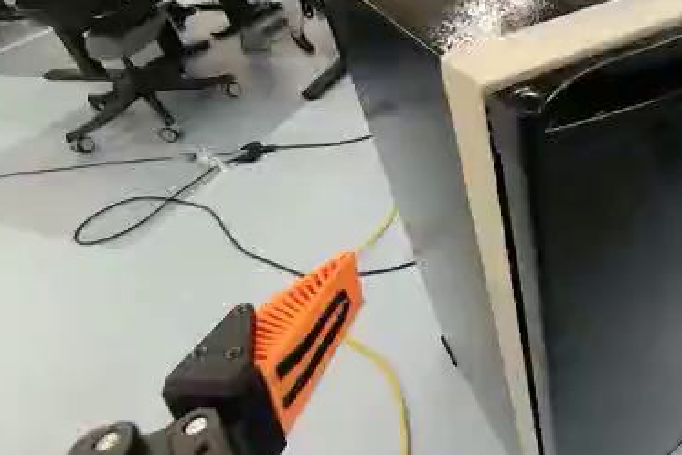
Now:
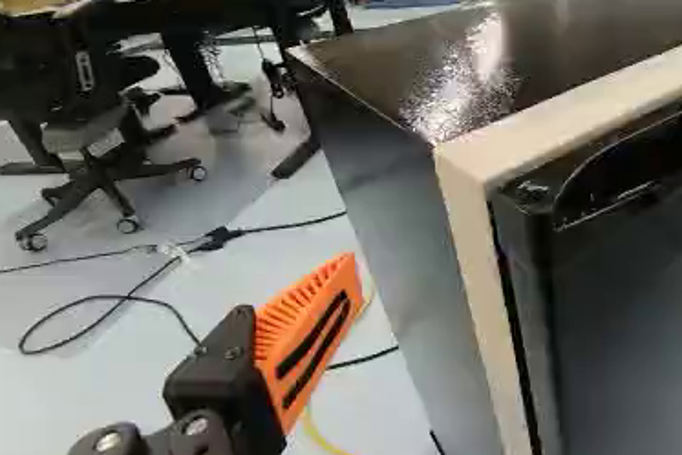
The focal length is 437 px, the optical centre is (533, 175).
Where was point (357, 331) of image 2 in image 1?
[381, 245]
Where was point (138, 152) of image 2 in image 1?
[175, 65]
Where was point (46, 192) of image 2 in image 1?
[92, 98]
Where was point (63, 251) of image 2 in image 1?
[110, 154]
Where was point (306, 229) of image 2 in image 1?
[334, 149]
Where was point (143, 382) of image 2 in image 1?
[187, 278]
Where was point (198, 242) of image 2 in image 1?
[234, 154]
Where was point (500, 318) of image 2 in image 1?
[497, 219]
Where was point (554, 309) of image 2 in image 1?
[543, 209]
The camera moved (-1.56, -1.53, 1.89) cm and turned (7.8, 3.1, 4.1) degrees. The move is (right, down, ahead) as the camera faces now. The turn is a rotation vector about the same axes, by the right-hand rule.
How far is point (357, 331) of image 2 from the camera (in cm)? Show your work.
Match in image 1: (381, 245)
Lens distortion: small
Without the rotation = (381, 245) rotated by (-7.8, -3.1, -4.1) degrees = (356, 322)
Shift in y = 322 - 331 = -9 px, too small to triangulate
Estimated depth ≈ 110.9 cm
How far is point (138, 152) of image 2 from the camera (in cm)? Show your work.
Match in image 1: (175, 65)
Lens distortion: small
Without the rotation = (175, 65) rotated by (-7.8, -3.1, -4.1) degrees = (137, 150)
Shift in y = 150 - 152 = -2 px, too small to triangulate
Estimated depth ≈ 206.9 cm
